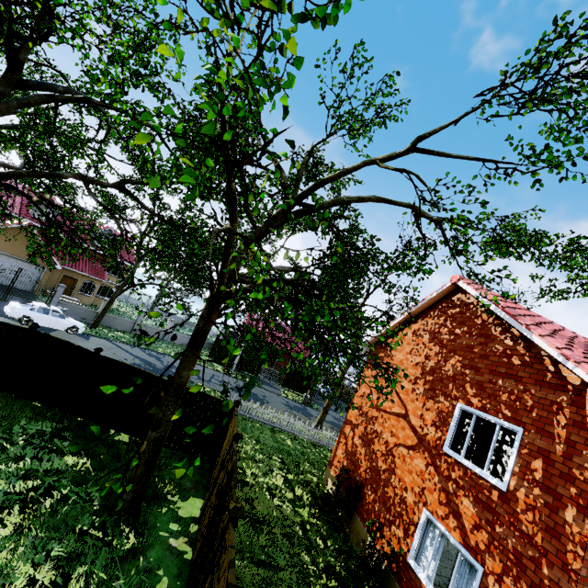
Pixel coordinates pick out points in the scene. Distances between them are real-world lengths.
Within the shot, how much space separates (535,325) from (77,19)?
1354 cm

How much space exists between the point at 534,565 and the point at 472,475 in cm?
188

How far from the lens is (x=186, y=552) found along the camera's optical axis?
283 inches

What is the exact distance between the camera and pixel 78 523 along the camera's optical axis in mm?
6520

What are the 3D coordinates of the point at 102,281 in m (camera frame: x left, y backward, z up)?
(22.30, -34.22, 1.44)

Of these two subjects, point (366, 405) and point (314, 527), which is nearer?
point (314, 527)

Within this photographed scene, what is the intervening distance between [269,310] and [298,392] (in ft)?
80.4

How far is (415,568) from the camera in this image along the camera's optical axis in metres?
7.58

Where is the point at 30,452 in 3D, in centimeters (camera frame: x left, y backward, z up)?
(722, -806, -435)

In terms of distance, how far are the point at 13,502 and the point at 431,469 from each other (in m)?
10.3

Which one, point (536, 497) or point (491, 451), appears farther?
point (491, 451)

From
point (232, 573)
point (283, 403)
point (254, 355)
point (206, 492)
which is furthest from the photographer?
point (283, 403)

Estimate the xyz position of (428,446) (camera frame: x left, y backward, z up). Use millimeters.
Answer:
(-4060, -8867, -4614)

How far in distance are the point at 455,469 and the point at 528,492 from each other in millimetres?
1923

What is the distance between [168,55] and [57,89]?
504 inches

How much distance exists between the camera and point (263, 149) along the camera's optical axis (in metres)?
3.15

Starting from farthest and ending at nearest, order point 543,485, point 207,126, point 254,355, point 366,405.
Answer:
point 254,355 > point 366,405 > point 543,485 > point 207,126

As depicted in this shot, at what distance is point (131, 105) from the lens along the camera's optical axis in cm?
705

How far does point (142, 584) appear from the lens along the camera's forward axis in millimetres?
5879

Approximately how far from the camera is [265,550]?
26.7ft

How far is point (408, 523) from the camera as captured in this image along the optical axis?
8.40 metres

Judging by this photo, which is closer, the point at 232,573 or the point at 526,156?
the point at 232,573

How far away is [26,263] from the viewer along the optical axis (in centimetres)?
2580
